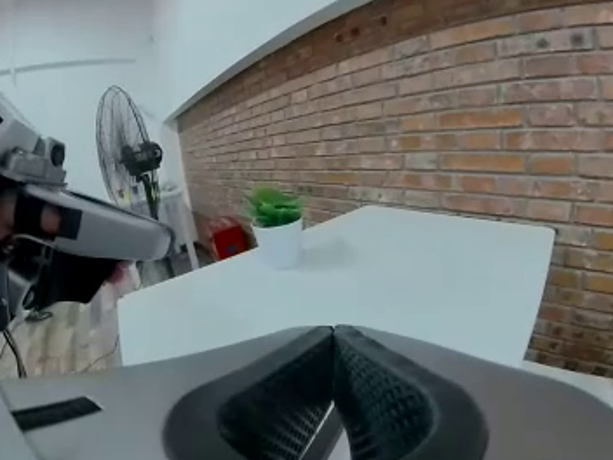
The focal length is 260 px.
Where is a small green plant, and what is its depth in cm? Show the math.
Location: (270, 208)
Endpoints: (251, 207), (300, 207)
Span in pixels = 300 − 251 = 49 px
True span ≈ 9.9 cm
Depth = focal length × true span / span in pixels = 260 × 9.9 / 49 = 52.5 cm
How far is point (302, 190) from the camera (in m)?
1.224
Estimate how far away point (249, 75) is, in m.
1.337
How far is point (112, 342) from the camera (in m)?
1.260
